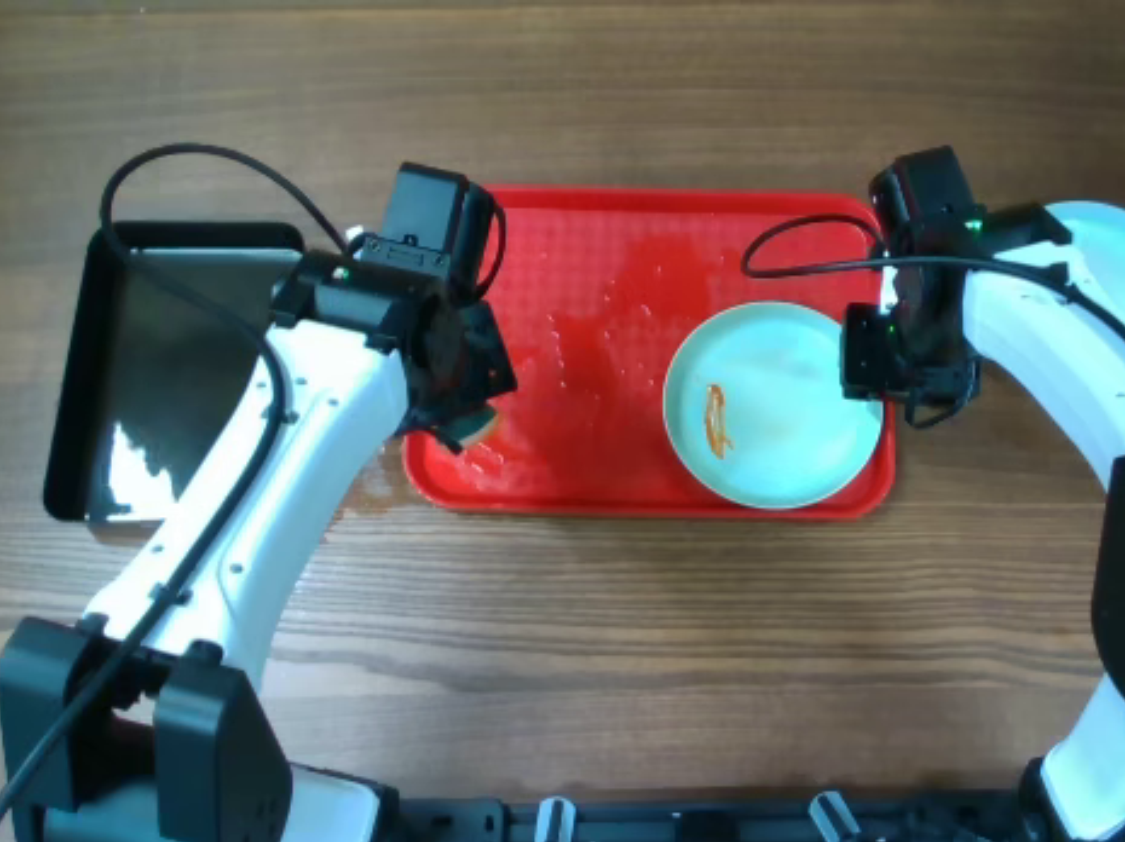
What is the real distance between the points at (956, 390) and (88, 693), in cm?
58.7
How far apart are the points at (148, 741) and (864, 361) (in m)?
0.53
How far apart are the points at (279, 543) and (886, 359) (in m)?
0.47
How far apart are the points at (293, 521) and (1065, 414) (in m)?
0.38
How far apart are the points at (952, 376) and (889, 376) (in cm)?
4.7
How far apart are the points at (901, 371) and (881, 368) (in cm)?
1.9
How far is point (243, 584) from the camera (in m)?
0.44
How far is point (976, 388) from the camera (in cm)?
80.7
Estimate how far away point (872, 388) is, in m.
0.80
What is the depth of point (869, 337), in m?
0.81
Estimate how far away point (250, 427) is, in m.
0.49
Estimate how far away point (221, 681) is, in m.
0.41
